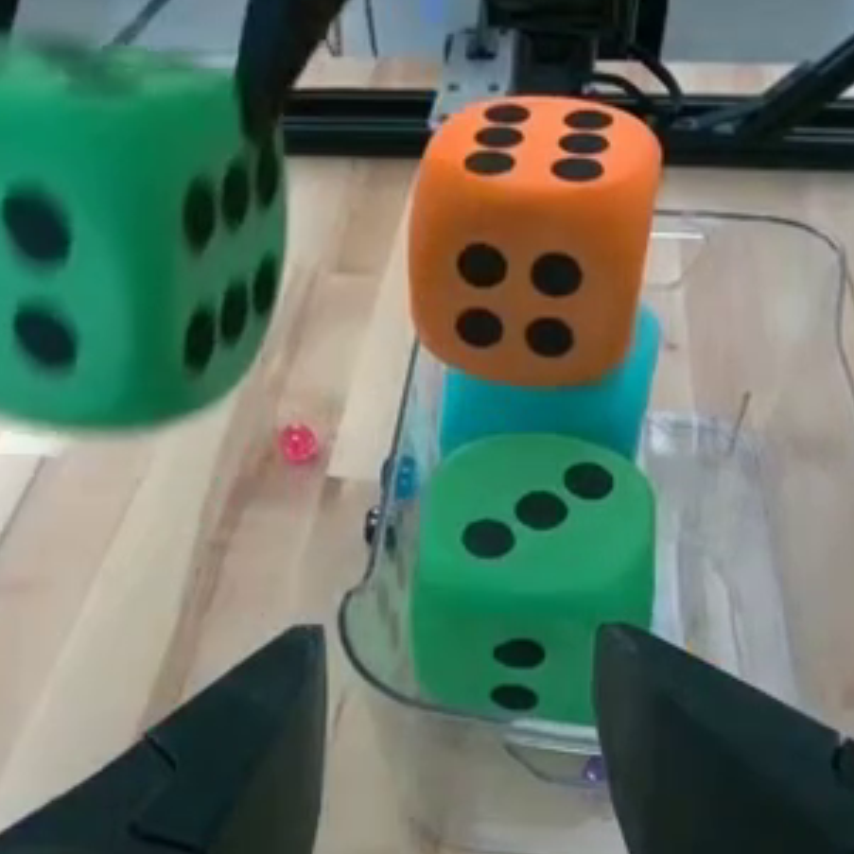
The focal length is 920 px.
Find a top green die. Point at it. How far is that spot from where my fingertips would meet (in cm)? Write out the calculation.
Where the fingertips would meet: at (467, 657), depth ≈ 11.0 cm
Top green die: at (69, 185), depth ≈ 18.2 cm
Forward = object depth - fingertip depth = 18.2 - 11.0 = 7.2 cm
Right of the fingertips ≈ -7.2 cm
Down from the fingertips ≈ -8.1 cm
Straight-line distance = √(forward² + right² + down²) = √(7.2² + (-7.2)² + (-8.1)²) = 13.0 cm
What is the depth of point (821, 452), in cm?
43.4
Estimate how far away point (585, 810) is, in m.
0.318
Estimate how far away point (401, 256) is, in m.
0.571
